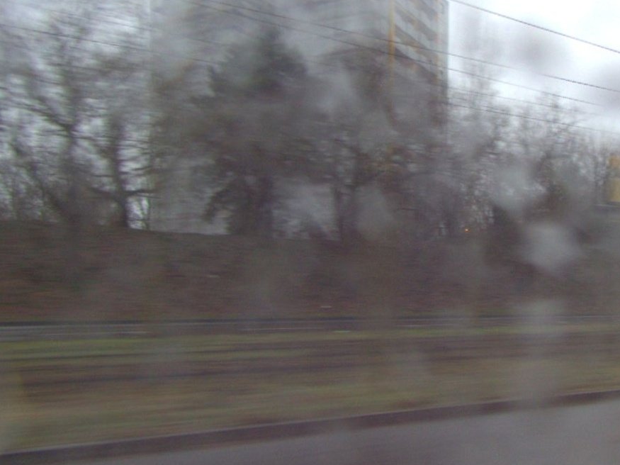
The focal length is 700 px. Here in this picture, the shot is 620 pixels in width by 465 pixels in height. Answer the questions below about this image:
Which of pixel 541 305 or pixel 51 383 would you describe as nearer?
pixel 51 383

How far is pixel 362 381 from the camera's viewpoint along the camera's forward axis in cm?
833

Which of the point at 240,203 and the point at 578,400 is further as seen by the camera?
the point at 240,203

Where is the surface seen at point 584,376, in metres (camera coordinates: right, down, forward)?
(3.49, 1.76, 8.45)

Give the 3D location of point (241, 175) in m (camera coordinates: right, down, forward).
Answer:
(-3.37, -2.74, 36.36)

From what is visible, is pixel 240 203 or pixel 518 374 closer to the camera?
pixel 518 374

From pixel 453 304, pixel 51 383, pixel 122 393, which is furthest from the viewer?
pixel 453 304

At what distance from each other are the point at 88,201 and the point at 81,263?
287 cm

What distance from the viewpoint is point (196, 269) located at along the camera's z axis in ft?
105

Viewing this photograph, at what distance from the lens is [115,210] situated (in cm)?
3555

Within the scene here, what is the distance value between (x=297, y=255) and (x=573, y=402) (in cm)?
2822

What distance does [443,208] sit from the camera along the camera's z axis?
4317cm

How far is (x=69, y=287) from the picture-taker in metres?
28.0

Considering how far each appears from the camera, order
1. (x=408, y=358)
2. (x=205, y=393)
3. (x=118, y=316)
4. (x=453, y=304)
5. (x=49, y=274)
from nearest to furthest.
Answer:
(x=205, y=393), (x=408, y=358), (x=118, y=316), (x=49, y=274), (x=453, y=304)

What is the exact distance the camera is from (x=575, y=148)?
11928 mm

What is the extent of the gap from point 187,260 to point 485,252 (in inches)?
743

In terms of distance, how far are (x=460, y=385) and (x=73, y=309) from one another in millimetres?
20937

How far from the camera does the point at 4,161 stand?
34583mm

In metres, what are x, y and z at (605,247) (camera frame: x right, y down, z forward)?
(5.21, 0.25, 11.76)

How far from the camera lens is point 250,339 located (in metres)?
14.4

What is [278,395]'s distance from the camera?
7689 millimetres

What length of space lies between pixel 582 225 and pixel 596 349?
2119 mm

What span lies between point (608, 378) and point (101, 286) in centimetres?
2329
